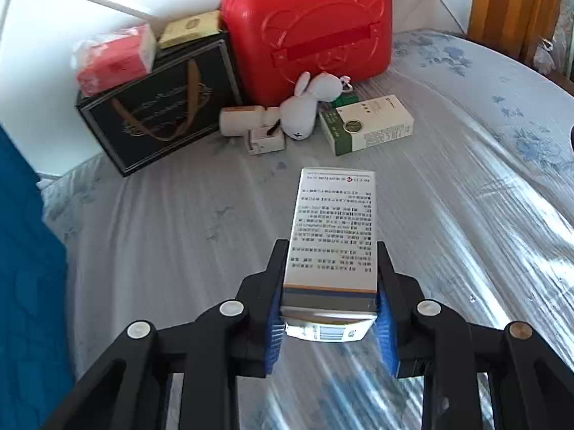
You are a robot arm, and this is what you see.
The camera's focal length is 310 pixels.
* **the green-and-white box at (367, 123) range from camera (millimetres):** 486
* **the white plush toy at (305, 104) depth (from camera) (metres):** 0.498
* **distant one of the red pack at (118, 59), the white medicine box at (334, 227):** red pack
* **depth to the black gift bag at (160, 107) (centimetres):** 44.8
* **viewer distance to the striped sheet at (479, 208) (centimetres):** 40.8
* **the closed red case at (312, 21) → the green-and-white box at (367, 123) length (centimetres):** 18.8
